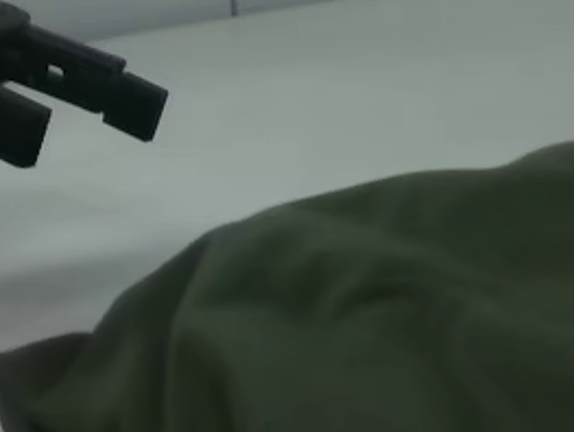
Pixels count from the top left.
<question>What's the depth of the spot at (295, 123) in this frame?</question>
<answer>64.2 centimeters</answer>
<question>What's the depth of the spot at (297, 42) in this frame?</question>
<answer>79.8 centimeters</answer>
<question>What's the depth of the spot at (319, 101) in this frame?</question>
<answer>67.6 centimeters</answer>
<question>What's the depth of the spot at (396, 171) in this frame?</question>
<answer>56.4 centimeters</answer>
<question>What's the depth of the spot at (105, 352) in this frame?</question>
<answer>40.2 centimeters</answer>
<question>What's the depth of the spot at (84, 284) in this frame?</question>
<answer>47.7 centimeters</answer>
